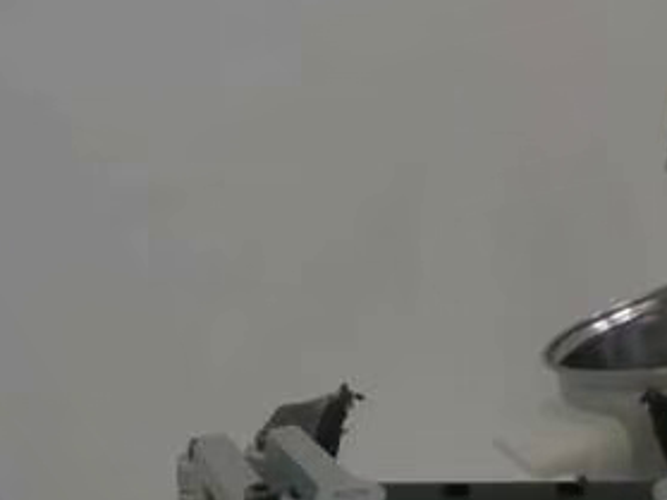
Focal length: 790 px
Prompt: What's the straight distance from pixel (34,388) over to pixel (438,96)?
1) 434 mm 2) 218 mm 3) 612 mm 4) 307 mm
Response: 1

Prompt: What's the distance from my viewpoint to pixel (41,163)?
1) 712 mm 2) 318 mm 3) 476 mm
Response: 1

Prompt: Say the depth of pixel (460,156).
1) 718 mm 2) 1561 mm
Response: 1

Prompt: What's the depth of pixel (34,388) in this frame?
1) 196 mm 2) 376 mm 3) 721 mm
Response: 3

Prompt: Is it more than 2000 mm from the camera to pixel (503,211)?
1) No 2) Yes
Response: 1

